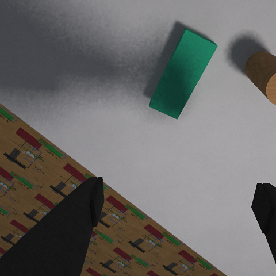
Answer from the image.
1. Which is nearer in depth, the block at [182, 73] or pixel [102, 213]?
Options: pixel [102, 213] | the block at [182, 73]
the block at [182, 73]
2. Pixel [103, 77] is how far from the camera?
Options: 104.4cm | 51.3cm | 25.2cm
25.2cm
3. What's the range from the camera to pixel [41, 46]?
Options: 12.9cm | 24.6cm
24.6cm
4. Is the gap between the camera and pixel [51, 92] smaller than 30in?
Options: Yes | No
Yes
